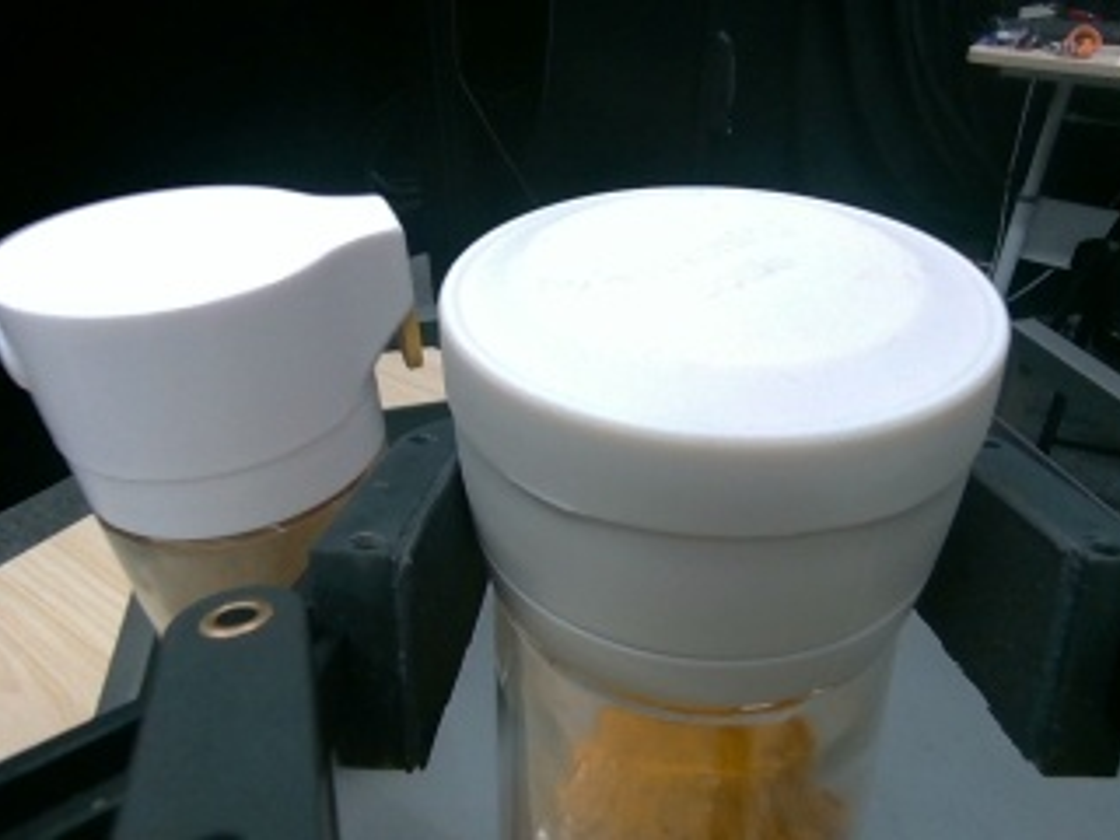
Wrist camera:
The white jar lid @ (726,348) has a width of 2 inches.
